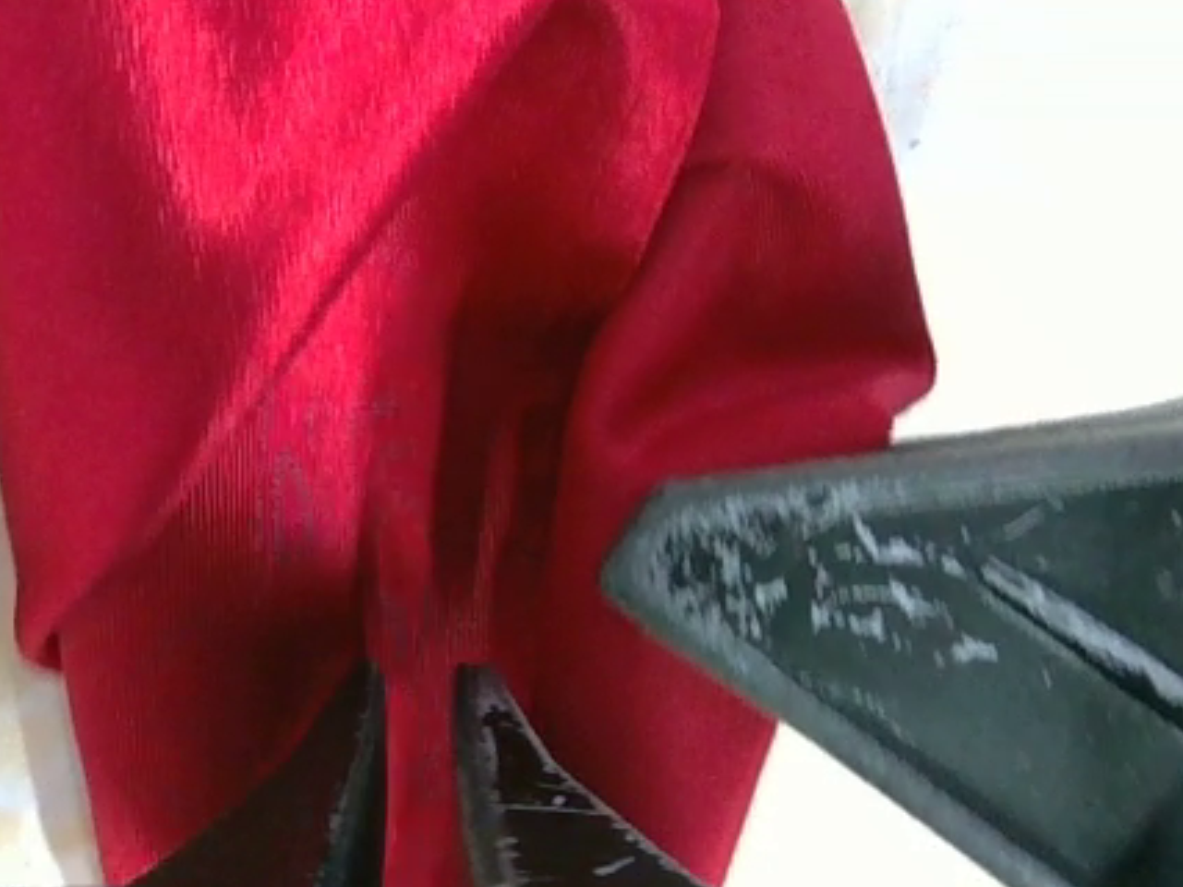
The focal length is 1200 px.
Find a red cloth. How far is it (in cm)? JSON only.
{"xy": [414, 159], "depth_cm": 11.7}
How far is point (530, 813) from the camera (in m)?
0.097
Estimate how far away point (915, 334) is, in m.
0.141
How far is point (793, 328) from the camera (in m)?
0.136
